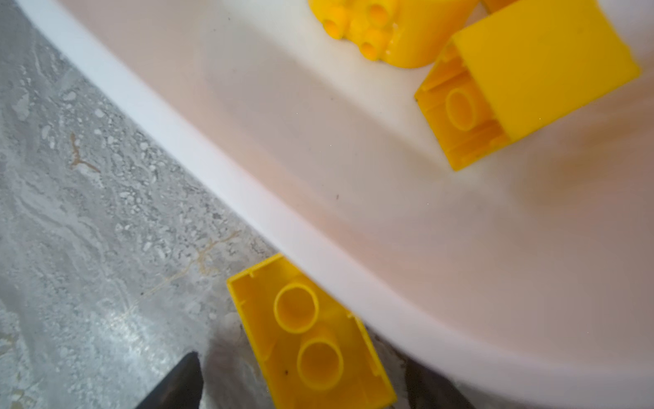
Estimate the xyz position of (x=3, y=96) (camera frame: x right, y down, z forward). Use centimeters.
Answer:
(-13.9, -4.3, 10.8)

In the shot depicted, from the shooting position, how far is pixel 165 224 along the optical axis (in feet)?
0.34

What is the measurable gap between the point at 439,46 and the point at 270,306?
3.92 inches

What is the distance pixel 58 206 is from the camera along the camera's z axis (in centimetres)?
10.2

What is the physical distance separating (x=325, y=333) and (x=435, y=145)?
74mm

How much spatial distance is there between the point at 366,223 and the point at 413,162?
0.03 meters

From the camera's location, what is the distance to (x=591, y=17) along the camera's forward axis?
0.268 ft

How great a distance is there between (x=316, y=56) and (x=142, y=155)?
79 mm

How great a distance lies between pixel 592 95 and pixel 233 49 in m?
0.11

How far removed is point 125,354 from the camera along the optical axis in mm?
96

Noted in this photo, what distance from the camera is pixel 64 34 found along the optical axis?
0.04 metres

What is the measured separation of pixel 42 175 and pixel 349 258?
13.7 cm

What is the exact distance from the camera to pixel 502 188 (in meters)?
0.11

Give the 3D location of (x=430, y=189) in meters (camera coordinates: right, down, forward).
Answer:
(0.037, -0.005, 0.107)

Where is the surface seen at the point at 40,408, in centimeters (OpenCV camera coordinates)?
(-10.6, 7.1, 9.2)

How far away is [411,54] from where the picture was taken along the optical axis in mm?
103

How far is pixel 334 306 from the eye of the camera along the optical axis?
0.265 ft

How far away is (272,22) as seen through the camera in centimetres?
11.3
